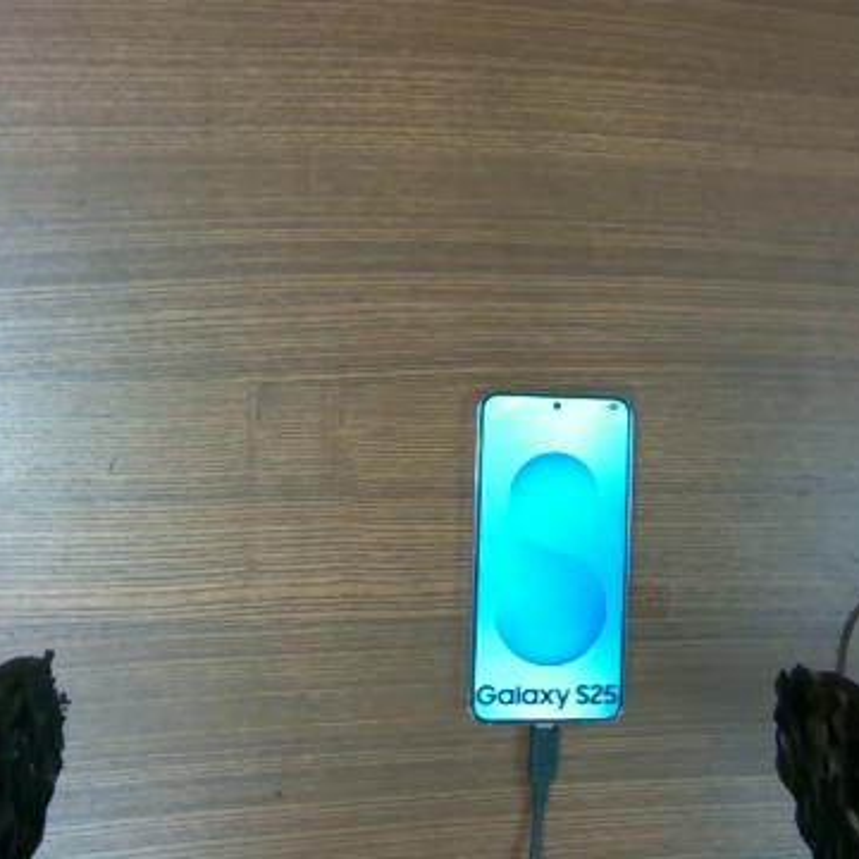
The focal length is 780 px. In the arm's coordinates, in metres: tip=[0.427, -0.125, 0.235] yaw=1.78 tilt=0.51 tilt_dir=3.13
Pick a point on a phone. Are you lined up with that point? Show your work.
Phone: at (554, 440)
Going straight down, the gripper lands at: (362, 530)
Offset right in the image ≈ 0.084 m
Offset up in the image ≈ 0.040 m
Image right, in the arm's axes = (cos(yaw), sin(yaw)) = (cos(1.78), sin(1.78)) = (-0.208, 0.978)
Image up, in the arm's axes = (-sin(yaw), cos(yaw)) = (-0.978, -0.208)
Move = offset right × image right + offset up × image up = 0.084 × (-0.208, 0.978) + 0.040 × (-0.978, -0.208) = (-0.057, 0.074) m
New position = tip + move = (0.427, -0.125) + (-0.057, 0.074) = (0.370, -0.051) m
Distance to move = √((-0.057)² + 0.074²) = 0.093 m
Lined up (within 0.02 m)? 0.093 ≥ 0.02, so no
